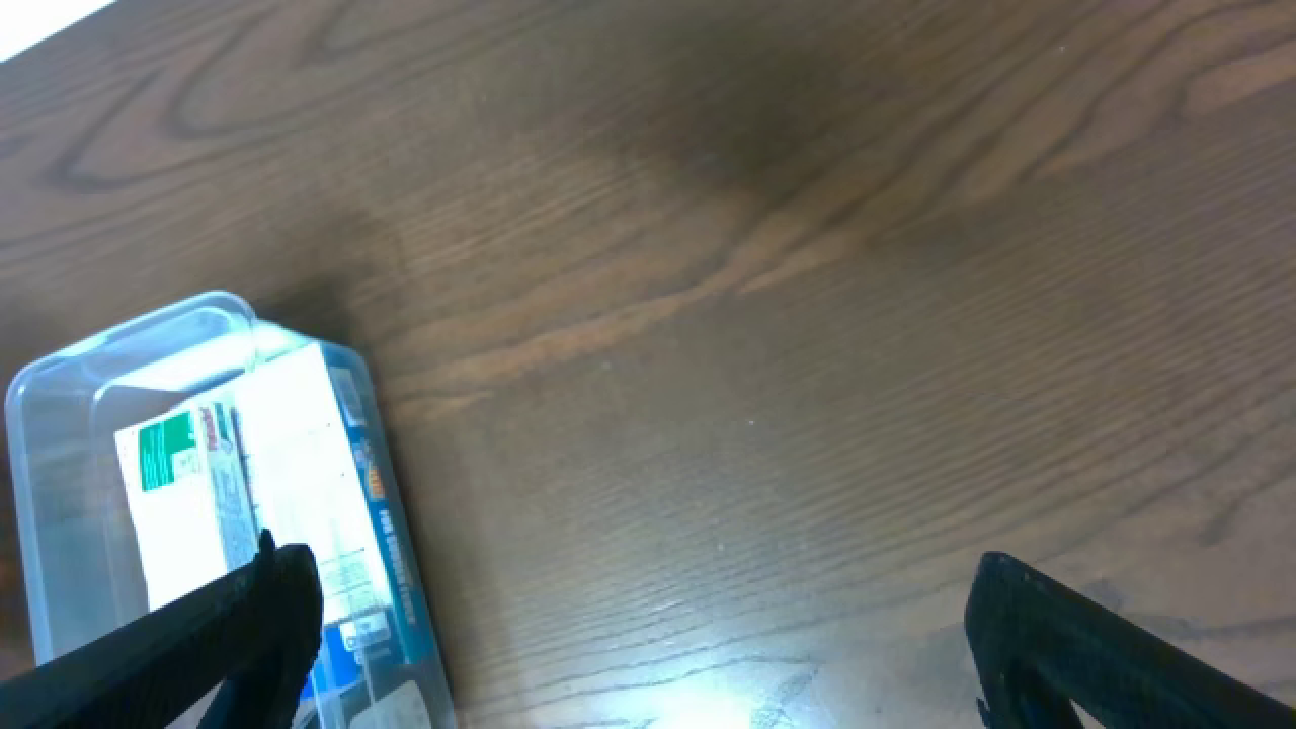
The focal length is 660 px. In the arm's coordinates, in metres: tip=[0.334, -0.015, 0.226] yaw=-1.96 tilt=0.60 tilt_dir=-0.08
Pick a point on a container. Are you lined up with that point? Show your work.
Container: at (132, 371)
Going straight down, the gripper lands at: (741, 498)
Error right in the image: about -0.291 m
Error up in the image: about 0.060 m
Image right, in the arm's axes = (cos(yaw), sin(yaw)) = (cos(-1.96), sin(-1.96)) = (-0.379, -0.925)
Image up, in the arm's axes = (-sin(yaw), cos(yaw)) = (0.925, -0.379)
Move = error right * image right + error up * image up = -0.291 * (-0.379, -0.925) + 0.060 * (0.925, -0.379) = (0.166, 0.246) m
Target = tip + move = (0.334, -0.015) + (0.166, 0.246) = (0.500, 0.231) m
Length of the move = sqrt(0.166^2 + 0.246^2) = 0.297 m
Lined up (within 0.02 m)? 0.297 >= 0.02, so no
